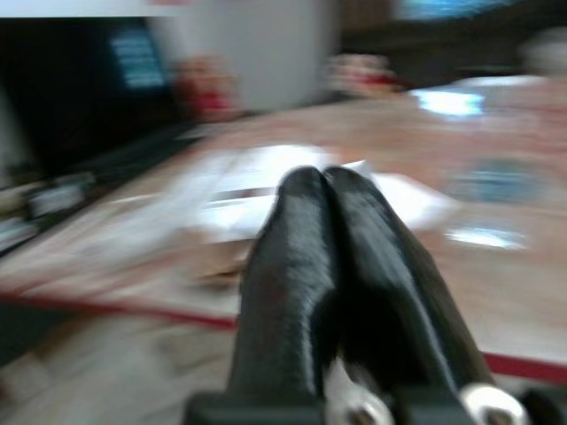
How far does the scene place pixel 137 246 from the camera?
15.08 inches

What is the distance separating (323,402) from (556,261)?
294 mm

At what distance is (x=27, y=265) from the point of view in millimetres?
481

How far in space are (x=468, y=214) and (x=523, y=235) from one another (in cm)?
5.4

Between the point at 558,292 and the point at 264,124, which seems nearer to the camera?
the point at 558,292

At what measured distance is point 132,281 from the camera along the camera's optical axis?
385 mm

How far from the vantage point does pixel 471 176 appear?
0.418 meters

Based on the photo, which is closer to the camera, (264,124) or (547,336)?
(547,336)

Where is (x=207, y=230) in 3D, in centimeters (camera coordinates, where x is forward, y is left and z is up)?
(33.3, 6.7, -1.9)

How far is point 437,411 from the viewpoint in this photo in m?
0.054

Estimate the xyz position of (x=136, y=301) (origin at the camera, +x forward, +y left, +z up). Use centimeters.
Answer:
(35.0, 14.0, -8.9)

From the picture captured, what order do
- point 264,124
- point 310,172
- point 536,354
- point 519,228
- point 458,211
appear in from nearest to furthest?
point 310,172 < point 536,354 < point 519,228 < point 458,211 < point 264,124

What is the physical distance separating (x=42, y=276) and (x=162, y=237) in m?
0.181

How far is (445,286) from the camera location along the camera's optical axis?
0.072 meters

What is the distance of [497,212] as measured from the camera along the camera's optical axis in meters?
0.339

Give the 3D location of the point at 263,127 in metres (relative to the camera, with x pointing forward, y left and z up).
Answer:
(0.934, 0.044, 0.217)

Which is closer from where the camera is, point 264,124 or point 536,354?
point 536,354

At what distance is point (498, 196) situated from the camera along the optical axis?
36.7cm

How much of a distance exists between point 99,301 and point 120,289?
22 mm

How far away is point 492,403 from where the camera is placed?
0.057 m

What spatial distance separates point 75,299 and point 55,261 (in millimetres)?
119

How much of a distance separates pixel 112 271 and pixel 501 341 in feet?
1.162

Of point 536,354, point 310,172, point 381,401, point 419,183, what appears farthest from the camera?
point 419,183
